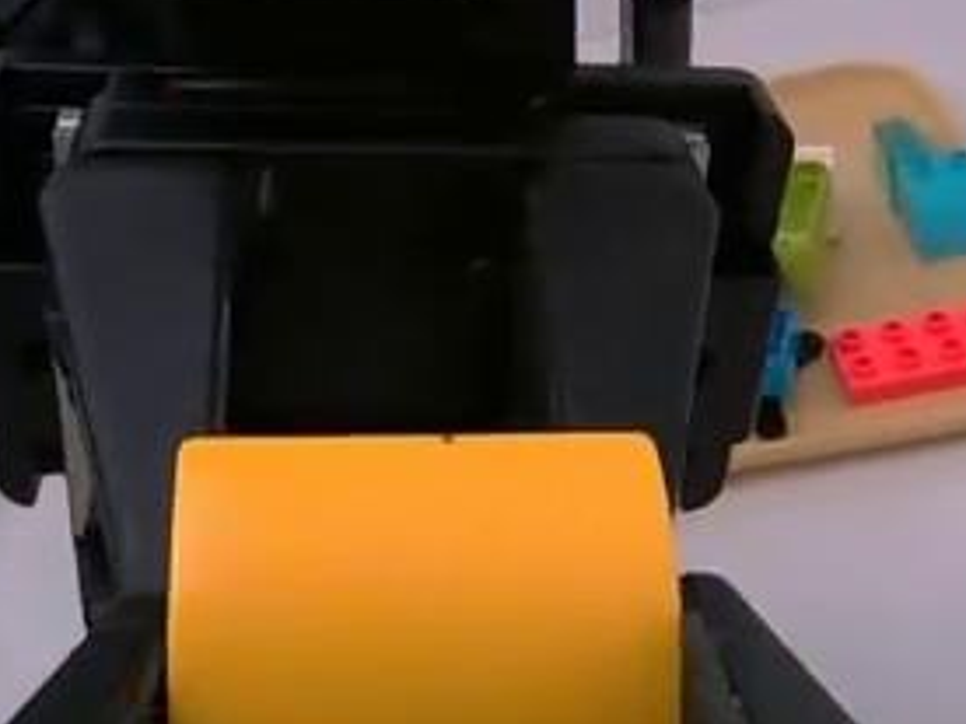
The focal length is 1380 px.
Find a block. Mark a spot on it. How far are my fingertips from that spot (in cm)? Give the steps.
Where the fingertips would meet: at (420, 662), depth ≈ 9.5 cm
Block: at (428, 648), depth ≈ 8.3 cm
Ahead = object depth - fingertip depth = 8.3 - 9.5 = -1.2 cm
Right of the fingertips ≈ 0.0 cm
Down from the fingertips ≈ -0.5 cm
Total distance = √(ahead² + right² + down²) = √((-1.2)² + 0.0² + (-0.5)²) = 1.3 cm
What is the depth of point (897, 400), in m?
0.499
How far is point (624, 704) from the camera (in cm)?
8.3
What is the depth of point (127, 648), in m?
0.081
